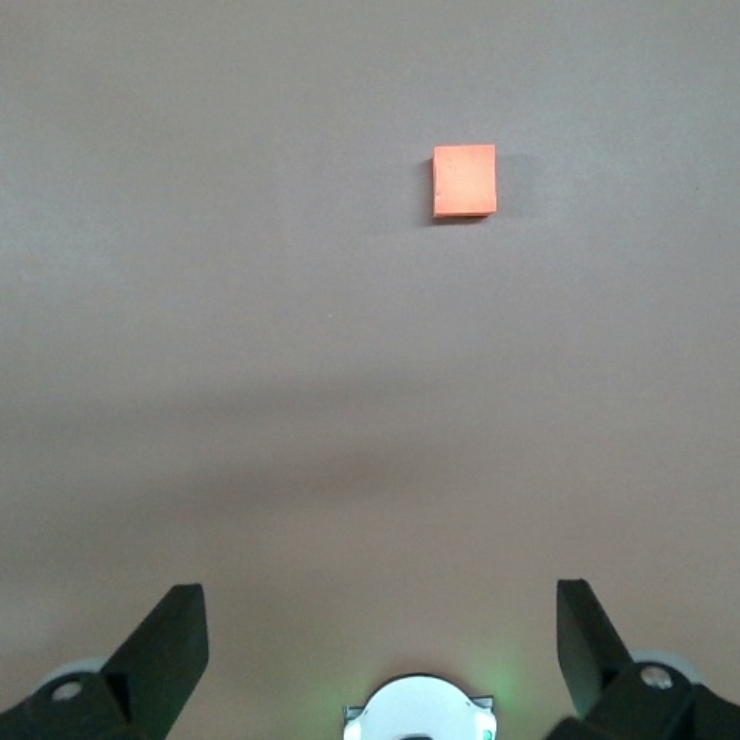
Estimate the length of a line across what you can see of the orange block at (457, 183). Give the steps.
Physical size ≈ 6.5 cm
Edge pixels: (430, 183), (497, 183)
Apparent size = 497 − 430 = 67 px
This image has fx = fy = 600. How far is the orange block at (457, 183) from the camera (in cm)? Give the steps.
Depth = focal length × physical size ÷ apparent size = 600 × 6.5 ÷ 67 = 58.2 cm
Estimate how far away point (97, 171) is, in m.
0.631
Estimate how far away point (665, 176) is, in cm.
62.5
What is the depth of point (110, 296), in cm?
65.5
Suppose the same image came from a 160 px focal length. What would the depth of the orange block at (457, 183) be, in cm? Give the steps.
Depth = focal length × physical size ÷ apparent size = 160 × 6.5 ÷ 67 = 15.5 cm
